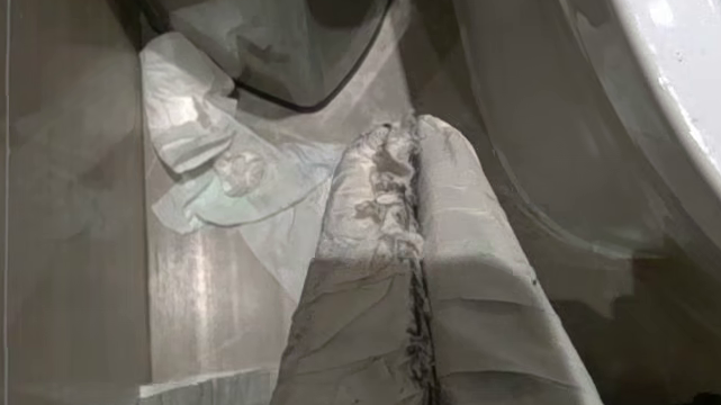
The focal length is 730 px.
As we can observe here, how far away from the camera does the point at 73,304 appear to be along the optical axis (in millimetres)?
487

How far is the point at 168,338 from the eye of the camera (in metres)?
0.643

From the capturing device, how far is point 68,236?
491 millimetres

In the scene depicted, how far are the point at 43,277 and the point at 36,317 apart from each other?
28mm

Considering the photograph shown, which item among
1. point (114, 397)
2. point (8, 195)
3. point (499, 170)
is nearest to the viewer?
point (8, 195)

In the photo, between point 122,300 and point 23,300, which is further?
point 122,300

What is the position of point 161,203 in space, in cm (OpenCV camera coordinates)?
(-18.5, 0.0, 67.6)

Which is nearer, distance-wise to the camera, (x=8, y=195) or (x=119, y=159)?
(x=8, y=195)

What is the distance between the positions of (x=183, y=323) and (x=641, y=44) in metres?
0.470

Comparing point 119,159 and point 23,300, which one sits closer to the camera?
point 23,300

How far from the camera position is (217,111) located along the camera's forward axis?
67.6 cm

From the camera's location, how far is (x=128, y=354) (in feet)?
1.913

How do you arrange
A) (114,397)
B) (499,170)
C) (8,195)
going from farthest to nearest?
(499,170) → (114,397) → (8,195)

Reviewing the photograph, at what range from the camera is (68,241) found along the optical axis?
49.0 centimetres

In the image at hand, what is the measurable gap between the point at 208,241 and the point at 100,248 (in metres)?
0.137

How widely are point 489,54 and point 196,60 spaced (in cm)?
27.0

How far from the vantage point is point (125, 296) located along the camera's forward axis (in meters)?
0.592

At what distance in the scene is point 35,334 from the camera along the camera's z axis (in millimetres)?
425

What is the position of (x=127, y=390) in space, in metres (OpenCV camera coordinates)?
(-0.182, 0.147, 0.571)

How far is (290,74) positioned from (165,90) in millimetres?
134

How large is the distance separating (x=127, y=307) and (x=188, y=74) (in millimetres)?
225

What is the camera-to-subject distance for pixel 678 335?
649mm

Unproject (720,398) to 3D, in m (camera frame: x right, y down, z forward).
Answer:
(0.266, 0.145, 0.552)
